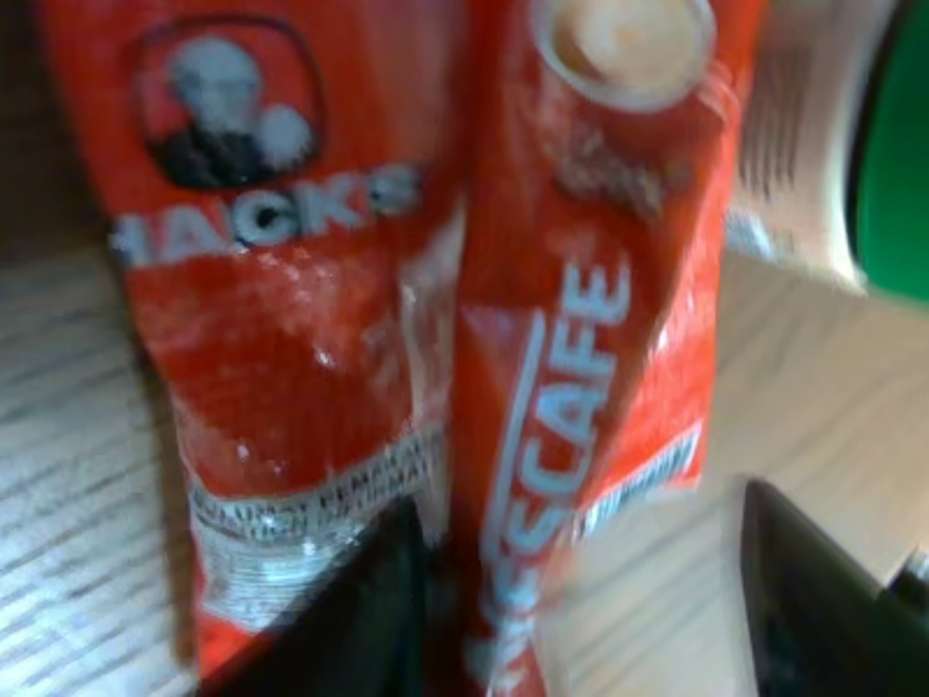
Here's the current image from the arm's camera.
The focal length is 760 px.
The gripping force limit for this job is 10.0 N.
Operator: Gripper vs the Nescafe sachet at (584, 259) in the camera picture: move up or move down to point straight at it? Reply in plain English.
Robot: Direction: up.
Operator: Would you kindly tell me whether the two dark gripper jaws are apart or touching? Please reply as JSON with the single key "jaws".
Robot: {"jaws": "apart"}
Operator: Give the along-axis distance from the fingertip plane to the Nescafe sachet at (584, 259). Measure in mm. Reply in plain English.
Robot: 8mm from the fingertips.
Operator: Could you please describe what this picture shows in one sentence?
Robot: Two red packets, one marked Nescafe and the other marked Hacks, lie on a wood-grained surface beside a partly visible item with a green part, with dark gripper jaws at the bottom edge.
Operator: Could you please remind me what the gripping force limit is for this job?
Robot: The gripping force limit is 10.0 N.
